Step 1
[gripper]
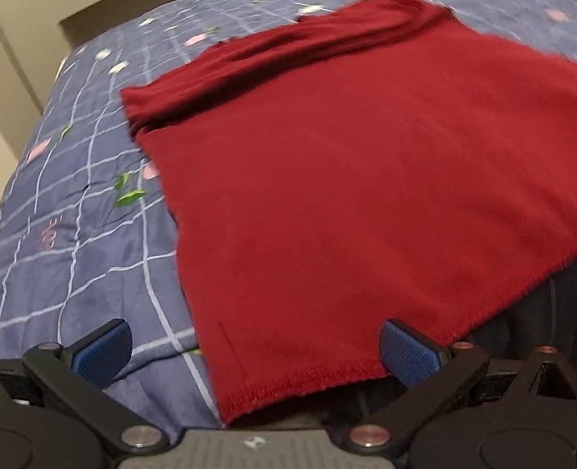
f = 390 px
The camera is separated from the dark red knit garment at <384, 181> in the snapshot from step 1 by 226 millimeters.
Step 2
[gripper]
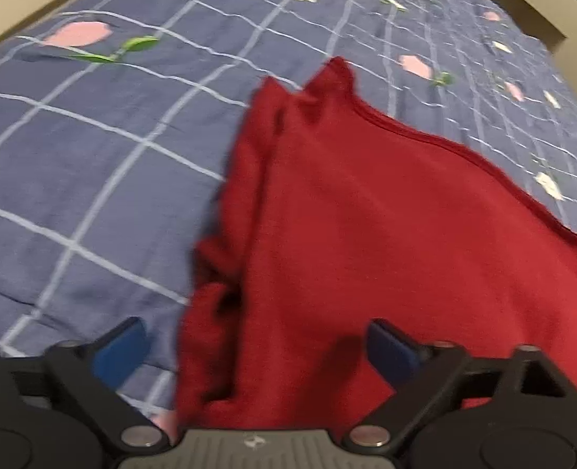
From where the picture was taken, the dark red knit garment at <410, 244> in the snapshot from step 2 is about 200 millimeters away.
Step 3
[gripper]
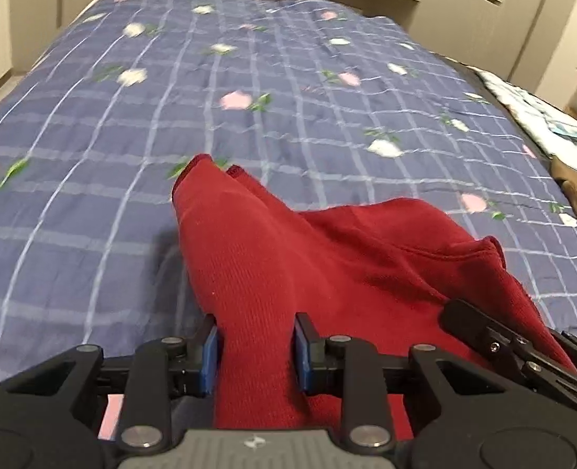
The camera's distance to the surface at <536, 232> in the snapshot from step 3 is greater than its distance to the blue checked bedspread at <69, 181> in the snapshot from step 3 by 146 millimeters.
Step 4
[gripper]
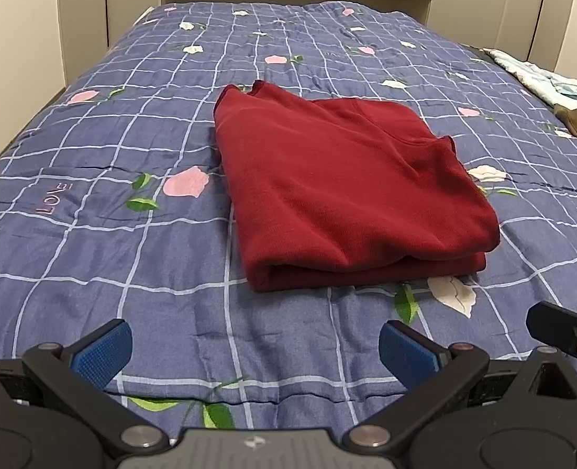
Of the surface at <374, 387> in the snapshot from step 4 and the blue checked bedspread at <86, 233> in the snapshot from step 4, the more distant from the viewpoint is the blue checked bedspread at <86, 233> in the snapshot from step 4.
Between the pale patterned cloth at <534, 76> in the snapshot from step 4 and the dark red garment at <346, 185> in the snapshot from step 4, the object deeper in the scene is the pale patterned cloth.
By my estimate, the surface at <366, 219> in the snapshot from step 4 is 243 millimeters from the camera.
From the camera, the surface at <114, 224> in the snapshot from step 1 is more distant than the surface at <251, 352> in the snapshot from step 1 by 137 millimeters.
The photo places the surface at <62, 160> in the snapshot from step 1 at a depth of 396 millimeters.
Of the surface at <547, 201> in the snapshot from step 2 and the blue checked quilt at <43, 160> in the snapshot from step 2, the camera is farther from the surface at <547, 201> in the snapshot from step 2.
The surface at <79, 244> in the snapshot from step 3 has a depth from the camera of 280 millimeters.
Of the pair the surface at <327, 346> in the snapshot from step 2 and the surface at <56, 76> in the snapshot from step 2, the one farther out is the surface at <56, 76> in the snapshot from step 2.
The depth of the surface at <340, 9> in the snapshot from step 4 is 1179 millimeters.
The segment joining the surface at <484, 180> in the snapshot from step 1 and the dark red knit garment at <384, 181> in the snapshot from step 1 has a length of 61 millimeters.
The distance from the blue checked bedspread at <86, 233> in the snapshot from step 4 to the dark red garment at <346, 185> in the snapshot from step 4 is 200 millimeters.
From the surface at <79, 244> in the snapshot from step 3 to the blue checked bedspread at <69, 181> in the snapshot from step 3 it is 86 millimeters.
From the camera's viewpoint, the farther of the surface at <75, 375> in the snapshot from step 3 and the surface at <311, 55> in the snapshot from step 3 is the surface at <311, 55> in the snapshot from step 3.
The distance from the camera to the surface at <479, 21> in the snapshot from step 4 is 1709 millimeters.
